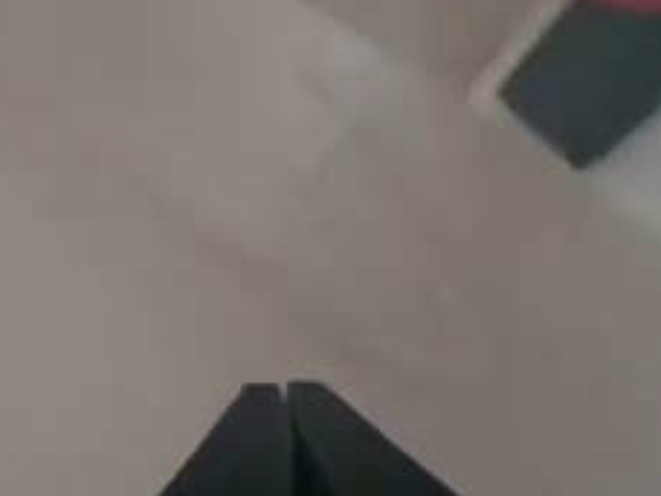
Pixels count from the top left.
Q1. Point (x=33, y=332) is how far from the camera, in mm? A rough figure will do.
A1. 200 millimetres

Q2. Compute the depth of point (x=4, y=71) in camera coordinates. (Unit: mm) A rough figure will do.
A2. 199 millimetres

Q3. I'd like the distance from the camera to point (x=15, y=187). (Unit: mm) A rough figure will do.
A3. 199 millimetres

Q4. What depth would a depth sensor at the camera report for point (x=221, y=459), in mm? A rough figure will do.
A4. 79 millimetres

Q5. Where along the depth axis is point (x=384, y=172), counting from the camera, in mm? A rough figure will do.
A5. 182 millimetres

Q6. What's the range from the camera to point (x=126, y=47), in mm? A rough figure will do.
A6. 192 millimetres

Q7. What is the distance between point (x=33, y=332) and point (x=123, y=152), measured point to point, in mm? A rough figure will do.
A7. 45 millimetres

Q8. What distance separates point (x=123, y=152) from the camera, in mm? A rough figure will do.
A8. 193 millimetres

